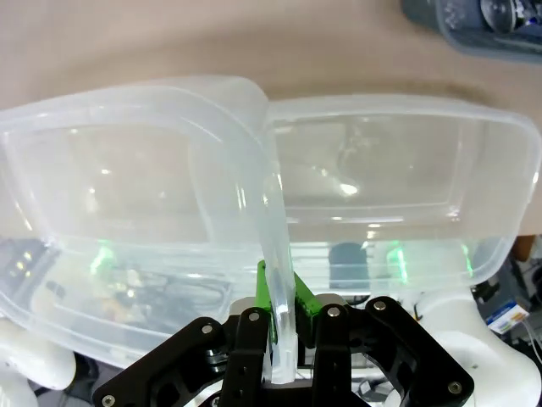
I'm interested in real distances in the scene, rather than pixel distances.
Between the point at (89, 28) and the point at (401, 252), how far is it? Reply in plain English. The point at (89, 28) lies at a distance from the point at (401, 252) of about 19.8 in.
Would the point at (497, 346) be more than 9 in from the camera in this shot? Yep
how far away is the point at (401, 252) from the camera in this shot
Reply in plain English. The camera is separated from the point at (401, 252) by 15.9 in.
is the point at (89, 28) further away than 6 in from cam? Yep
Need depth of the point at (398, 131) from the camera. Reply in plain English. The point at (398, 131) sits 12.4 in from the camera.
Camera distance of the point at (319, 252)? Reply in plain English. In camera coordinates, the point at (319, 252) has a depth of 16.9 in.
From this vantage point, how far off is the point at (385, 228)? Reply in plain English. The photo places the point at (385, 228) at a depth of 15.7 in.
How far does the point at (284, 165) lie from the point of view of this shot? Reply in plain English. Along the camera's viewing axis, the point at (284, 165) is 14.2 in out.
